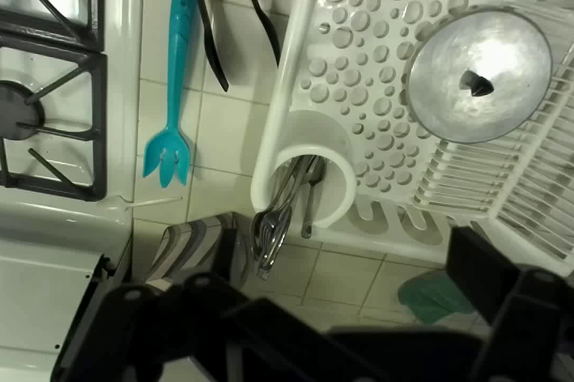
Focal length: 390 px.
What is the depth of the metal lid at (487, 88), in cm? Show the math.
Real span ≈ 15.0 cm
Opposite edges: (445, 25), (514, 128)
Span in the image = √((514 − 445)² + (128 − 25)²) = 124 px
Distance = focal length × real span / span in the image = 390 × 15.0 / 124 = 47.2 cm
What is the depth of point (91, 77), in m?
0.511
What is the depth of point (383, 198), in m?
0.596
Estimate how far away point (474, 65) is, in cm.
45.2
